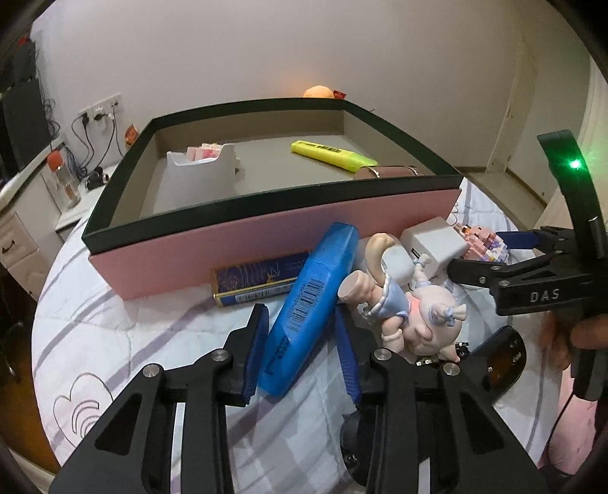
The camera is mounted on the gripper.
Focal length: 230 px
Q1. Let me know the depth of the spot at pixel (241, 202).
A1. The estimated depth of the spot at pixel (241, 202) from the camera is 115 mm.

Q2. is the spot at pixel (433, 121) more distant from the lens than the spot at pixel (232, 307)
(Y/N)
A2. Y

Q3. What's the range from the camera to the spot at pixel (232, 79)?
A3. The depth at the spot at pixel (232, 79) is 828 mm.

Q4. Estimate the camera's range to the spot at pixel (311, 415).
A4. The range from the camera to the spot at pixel (311, 415) is 95 mm.

